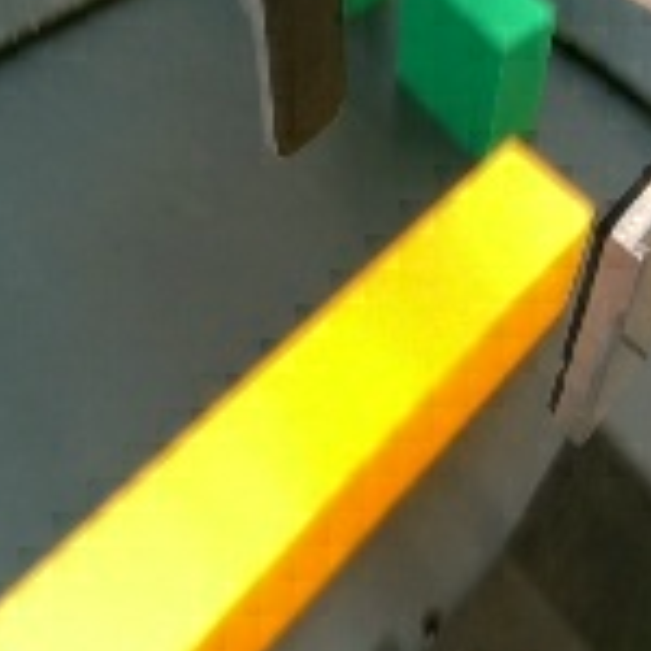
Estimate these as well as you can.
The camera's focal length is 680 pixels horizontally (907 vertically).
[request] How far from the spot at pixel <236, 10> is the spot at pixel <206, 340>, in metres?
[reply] Roughly 0.15 meters in a straight line.
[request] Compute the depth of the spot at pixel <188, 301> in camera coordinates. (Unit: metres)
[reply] Roughly 0.26 meters.
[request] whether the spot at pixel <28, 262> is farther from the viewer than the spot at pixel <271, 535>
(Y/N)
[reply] Y.
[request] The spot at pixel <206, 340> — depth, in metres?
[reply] Maybe 0.25 meters.
